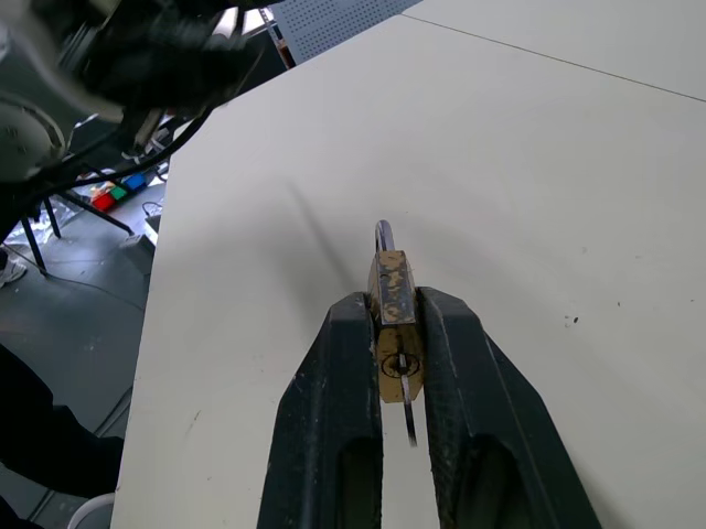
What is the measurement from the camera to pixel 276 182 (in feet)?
1.200

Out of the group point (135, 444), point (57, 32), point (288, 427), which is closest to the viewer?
point (288, 427)

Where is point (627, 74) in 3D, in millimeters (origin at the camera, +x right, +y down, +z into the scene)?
(175, -122, 274)

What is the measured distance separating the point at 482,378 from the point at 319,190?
0.277 m

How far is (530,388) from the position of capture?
65 millimetres

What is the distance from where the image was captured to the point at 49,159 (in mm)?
241

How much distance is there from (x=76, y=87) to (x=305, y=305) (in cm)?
14.7

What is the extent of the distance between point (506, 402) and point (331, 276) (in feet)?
0.641

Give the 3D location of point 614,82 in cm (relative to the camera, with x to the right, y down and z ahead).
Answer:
(16.8, -11.7, 27.4)

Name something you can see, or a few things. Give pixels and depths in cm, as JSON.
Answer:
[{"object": "brass padlock", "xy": [389, 299], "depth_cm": 9.0}]

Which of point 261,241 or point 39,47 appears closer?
point 39,47

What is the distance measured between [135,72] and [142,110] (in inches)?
0.52

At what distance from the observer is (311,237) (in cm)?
29.0

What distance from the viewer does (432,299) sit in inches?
3.41

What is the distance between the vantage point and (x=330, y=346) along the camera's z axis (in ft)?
0.237

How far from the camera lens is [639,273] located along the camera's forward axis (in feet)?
0.578

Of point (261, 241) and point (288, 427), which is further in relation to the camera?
point (261, 241)

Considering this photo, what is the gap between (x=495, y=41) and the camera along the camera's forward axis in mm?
390
